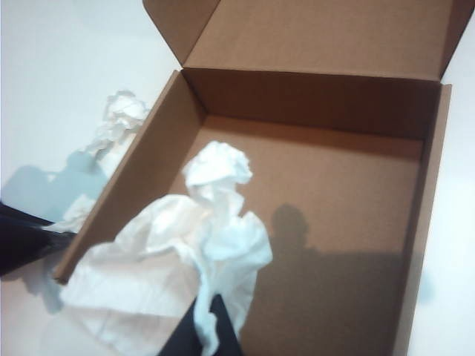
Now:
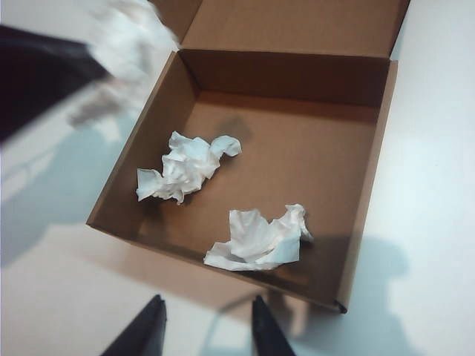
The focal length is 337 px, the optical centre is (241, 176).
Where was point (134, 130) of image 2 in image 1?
[123, 161]
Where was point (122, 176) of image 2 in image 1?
[104, 216]
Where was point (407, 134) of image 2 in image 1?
[459, 176]
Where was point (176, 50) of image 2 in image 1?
[179, 68]
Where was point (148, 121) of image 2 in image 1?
[140, 150]
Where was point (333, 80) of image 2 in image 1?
[365, 107]
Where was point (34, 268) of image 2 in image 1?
[6, 316]
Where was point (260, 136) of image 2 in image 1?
[273, 171]
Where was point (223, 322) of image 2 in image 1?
out of view
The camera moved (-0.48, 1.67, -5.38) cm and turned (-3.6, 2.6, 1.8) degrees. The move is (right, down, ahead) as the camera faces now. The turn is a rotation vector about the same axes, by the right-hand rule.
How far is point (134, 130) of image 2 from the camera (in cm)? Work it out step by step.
Same point in image 1: (123, 161)
Lens distortion: small
Without the rotation = (123, 161) rotated by (3.6, -2.6, -1.8) degrees = (104, 143)
Parallax in x = 104 - 134 = -30 px
Pixels from centre = 104 - 241 = -137 px
Depth = (focal length * move right - pixels from centre * move ahead) / parallax = (337 * (-0.48) - (-137) * (-5.38)) / (-30) = (-161.76 - 737.06) / (-30) = -898.82 / (-30) = 30.0 cm
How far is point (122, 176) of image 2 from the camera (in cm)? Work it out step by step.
Same point in image 1: (104, 216)
Lens distortion: small
Without the rotation = (104, 216) rotated by (3.6, -2.6, -1.8) degrees = (88, 200)
Parallax in x = 88 - 122 = -34 px
Pixels from centre = 88 - 241 = -153 px
Depth = (focal length * move right - pixels from centre * move ahead) / parallax = (337 * (-0.48) - (-153) * (-5.38)) / (-34) = (-161.76 - 823.14) / (-34) = -984.9 / (-34) = 29.0 cm
